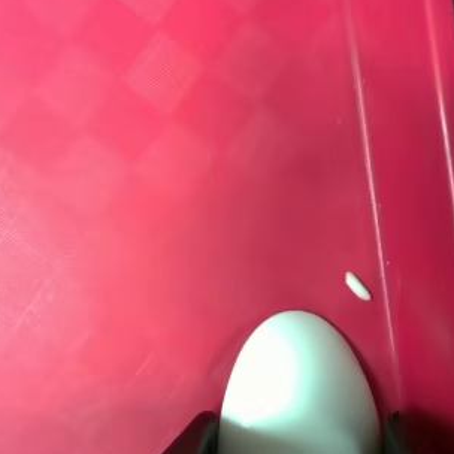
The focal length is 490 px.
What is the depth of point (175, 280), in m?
0.10
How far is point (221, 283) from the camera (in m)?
0.10
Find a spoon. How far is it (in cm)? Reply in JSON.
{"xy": [296, 396], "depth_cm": 9.1}
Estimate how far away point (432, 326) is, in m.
0.09
